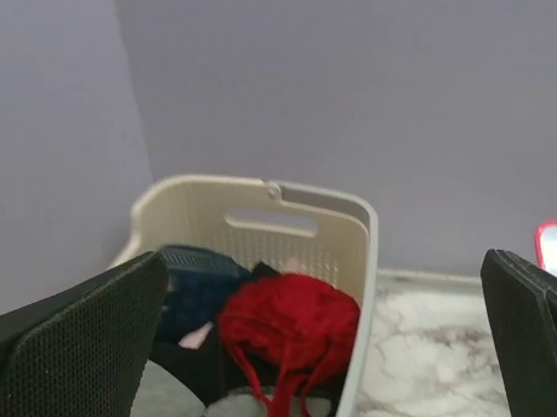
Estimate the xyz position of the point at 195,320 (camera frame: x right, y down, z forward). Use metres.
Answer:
(-0.085, 0.118, 0.575)

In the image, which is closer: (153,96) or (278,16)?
(278,16)

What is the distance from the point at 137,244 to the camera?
0.583 metres

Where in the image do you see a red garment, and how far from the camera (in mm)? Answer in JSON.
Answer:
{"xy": [289, 316], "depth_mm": 531}

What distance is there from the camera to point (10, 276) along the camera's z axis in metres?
0.476

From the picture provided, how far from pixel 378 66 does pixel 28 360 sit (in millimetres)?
562

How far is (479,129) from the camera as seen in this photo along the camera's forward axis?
616 millimetres

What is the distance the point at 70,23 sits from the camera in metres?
0.531

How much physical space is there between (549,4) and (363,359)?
0.412 m

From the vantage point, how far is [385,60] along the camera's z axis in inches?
23.22

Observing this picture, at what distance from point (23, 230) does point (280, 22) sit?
0.335 meters

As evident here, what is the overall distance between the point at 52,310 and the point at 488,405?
0.598 m

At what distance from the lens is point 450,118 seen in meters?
0.615

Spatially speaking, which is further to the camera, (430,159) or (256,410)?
(430,159)

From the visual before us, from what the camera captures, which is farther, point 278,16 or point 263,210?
point 263,210

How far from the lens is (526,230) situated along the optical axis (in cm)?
69.2

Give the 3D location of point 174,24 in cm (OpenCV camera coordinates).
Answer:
(-11.7, -21.1, 61.7)

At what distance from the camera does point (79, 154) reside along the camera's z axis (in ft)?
1.852
